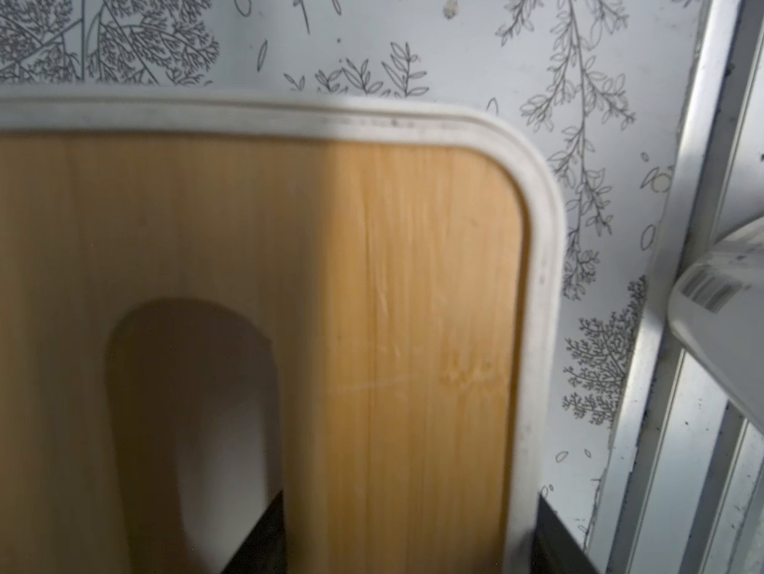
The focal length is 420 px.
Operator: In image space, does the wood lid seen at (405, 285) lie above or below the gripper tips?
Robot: above
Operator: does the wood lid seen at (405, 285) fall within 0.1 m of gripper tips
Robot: yes
